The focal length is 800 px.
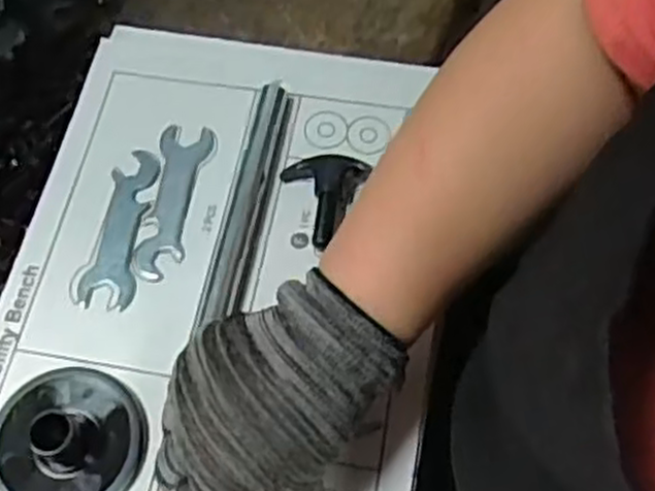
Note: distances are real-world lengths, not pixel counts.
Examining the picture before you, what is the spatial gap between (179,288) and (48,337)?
71 mm

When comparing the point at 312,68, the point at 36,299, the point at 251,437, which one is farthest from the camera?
the point at 312,68

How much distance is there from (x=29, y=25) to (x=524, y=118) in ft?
1.11

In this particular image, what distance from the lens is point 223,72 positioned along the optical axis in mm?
479

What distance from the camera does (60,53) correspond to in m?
0.51

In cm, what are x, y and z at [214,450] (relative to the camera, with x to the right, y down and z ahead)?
(-4.4, 7.9, 31.1)

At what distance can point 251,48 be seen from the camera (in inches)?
19.24

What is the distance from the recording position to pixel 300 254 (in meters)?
0.43

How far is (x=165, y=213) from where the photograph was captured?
1.448ft

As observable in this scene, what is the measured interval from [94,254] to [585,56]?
26.7 centimetres

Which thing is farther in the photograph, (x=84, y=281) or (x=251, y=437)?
(x=84, y=281)

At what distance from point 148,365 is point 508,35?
23.1cm

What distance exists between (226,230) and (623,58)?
221 mm

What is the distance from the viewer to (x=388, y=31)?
0.51 m

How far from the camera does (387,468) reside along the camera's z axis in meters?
0.38

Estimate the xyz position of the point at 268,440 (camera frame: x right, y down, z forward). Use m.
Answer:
(-0.023, 0.075, 0.310)

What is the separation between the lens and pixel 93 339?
41.1 cm

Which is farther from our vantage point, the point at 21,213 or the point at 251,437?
the point at 21,213

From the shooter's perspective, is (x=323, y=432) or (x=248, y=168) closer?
(x=323, y=432)

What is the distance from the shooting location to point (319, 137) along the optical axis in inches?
18.08

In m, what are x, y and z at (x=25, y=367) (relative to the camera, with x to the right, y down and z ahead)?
(-0.152, 0.061, 0.404)

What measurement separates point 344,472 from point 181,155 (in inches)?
7.87

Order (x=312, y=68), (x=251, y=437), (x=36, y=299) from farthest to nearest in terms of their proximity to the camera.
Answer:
(x=312, y=68) > (x=36, y=299) > (x=251, y=437)
